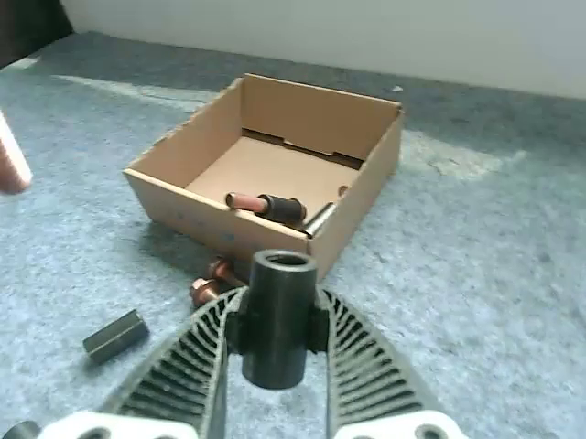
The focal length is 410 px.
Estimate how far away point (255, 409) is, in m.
0.216
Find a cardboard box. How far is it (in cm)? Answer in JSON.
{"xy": [277, 137], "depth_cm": 38.4}
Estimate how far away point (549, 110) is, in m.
0.380
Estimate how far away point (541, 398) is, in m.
0.206
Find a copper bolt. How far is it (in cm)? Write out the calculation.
Pixel: (204, 288)
Endpoints: (191, 296), (217, 284)
Apparent span = sqrt((217 - 191)^2 + (296 - 284)^2) = 29 px
Physical span ≈ 1.8 cm
Distance = focal length * physical span / apparent span = 410 * 1.8 / 29 = 25.4 cm
